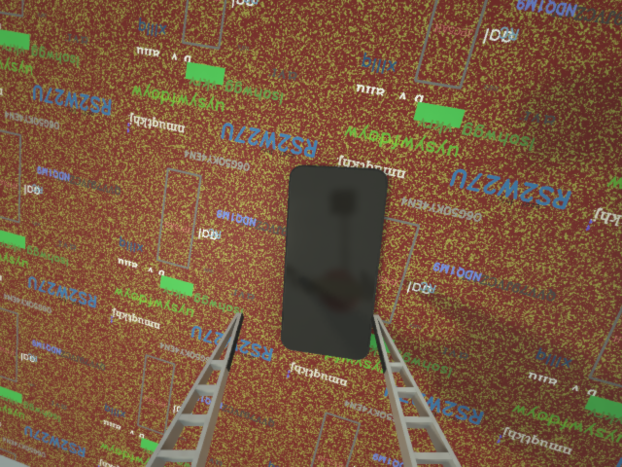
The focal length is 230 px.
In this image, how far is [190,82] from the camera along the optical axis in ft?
0.57

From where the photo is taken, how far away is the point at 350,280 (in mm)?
170

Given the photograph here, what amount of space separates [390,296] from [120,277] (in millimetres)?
234

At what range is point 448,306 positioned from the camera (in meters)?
0.17

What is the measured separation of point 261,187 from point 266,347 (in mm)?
135

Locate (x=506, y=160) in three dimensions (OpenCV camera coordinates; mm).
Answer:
(131, -49, 153)

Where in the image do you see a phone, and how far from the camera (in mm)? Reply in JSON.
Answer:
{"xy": [332, 259], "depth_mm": 170}

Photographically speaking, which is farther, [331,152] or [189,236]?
[189,236]

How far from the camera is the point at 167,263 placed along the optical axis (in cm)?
19.8

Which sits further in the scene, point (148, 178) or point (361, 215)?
point (148, 178)

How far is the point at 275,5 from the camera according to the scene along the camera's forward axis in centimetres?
16.0

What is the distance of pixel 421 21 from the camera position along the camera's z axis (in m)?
0.15

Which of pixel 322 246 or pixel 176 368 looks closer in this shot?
pixel 322 246

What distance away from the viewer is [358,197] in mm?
161

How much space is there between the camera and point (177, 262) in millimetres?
196

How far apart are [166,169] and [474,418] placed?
316mm

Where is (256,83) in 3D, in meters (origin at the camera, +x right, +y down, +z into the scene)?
(-0.040, -0.111, 0.169)

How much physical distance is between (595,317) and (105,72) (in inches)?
16.06
